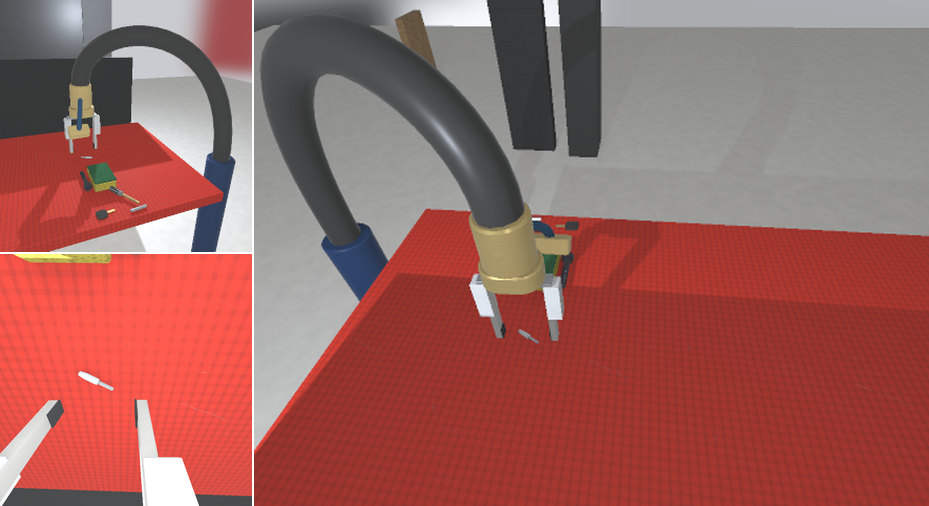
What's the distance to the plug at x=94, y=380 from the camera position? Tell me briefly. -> About 13.2 cm from the camera.
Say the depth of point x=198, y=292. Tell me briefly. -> Roughly 10.0 cm from the viewpoint.
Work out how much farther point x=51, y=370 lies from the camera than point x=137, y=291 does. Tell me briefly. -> Around 3.5 cm deeper.
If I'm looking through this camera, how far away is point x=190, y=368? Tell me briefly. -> The camera is 13.0 cm from point x=190, y=368.
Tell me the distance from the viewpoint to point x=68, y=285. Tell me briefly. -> About 9.9 cm from the camera.
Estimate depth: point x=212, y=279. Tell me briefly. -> Somewhere near 9.6 cm.
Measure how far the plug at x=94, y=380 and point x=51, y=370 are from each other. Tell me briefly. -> It comes to 4.7 cm.
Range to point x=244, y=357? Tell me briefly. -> Looks like 12.3 cm.
